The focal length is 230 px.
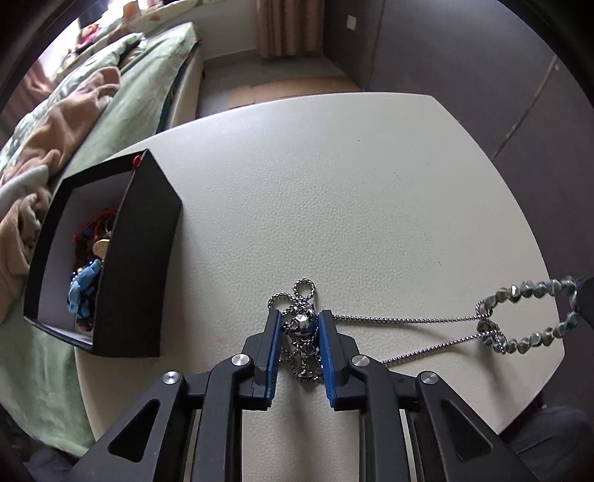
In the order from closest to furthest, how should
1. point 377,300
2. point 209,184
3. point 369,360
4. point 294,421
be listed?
1. point 369,360
2. point 294,421
3. point 377,300
4. point 209,184

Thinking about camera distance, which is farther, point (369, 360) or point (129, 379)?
point (129, 379)

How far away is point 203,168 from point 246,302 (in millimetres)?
117

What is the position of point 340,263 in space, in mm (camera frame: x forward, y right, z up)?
(137, 25, -3)

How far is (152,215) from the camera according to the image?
115 mm

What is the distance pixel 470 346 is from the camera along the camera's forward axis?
4.43 inches

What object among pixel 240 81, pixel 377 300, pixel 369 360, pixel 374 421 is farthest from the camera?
pixel 240 81

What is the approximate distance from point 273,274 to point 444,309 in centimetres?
11.3

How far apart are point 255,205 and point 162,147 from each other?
0.439 feet

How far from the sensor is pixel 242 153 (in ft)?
0.561

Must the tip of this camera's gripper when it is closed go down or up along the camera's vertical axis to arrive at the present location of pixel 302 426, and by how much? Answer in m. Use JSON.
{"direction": "down", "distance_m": 0.059}

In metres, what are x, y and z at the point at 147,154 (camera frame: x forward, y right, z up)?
(0.101, -0.087, 0.060)

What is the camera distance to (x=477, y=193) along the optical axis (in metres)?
0.155

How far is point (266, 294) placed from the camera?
0.428 feet

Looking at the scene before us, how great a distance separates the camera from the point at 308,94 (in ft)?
2.973

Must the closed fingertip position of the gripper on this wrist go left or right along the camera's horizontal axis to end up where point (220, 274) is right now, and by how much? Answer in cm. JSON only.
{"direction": "left", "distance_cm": 4.8}

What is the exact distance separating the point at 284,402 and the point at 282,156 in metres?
0.172

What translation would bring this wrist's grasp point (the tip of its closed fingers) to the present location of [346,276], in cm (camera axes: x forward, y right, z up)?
(0.3, 2.9, 2.3)

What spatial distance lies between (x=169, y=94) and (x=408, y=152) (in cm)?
67.9

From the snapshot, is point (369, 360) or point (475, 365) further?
point (475, 365)

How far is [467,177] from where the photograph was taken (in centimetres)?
16.1

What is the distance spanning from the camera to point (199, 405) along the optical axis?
2.52 inches

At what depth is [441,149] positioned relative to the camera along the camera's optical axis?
17.4 centimetres

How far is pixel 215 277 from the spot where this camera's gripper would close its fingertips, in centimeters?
5.6

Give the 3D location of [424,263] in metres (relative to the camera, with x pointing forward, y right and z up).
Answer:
(0.135, 0.084, -0.004)

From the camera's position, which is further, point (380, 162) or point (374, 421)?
point (380, 162)

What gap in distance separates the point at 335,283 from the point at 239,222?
0.243ft
